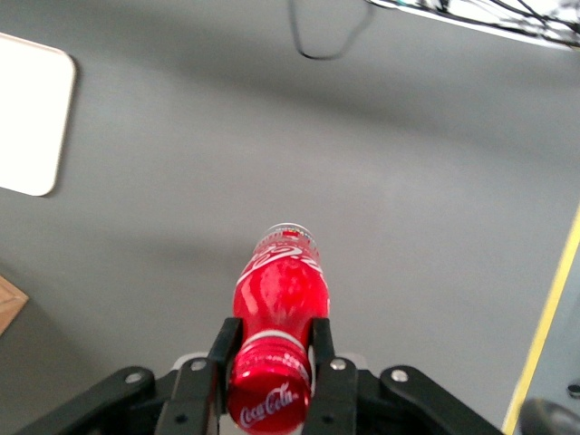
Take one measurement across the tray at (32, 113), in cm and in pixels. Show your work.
Actual size ≈ 27.1 cm
Opposite edges: (38, 43), (38, 196)
Apparent size = 196 - 43 = 153 px
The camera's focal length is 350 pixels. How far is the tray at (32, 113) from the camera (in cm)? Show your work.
Distance = focal length * actual size / apparent size = 350 * 27.1 / 153 = 62.0 cm
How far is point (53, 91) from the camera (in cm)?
62.2
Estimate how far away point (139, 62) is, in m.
0.615
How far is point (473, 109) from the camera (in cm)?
61.8
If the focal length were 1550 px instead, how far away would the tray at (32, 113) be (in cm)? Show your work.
Distance = focal length * actual size / apparent size = 1550 * 27.1 / 153 = 274.5 cm
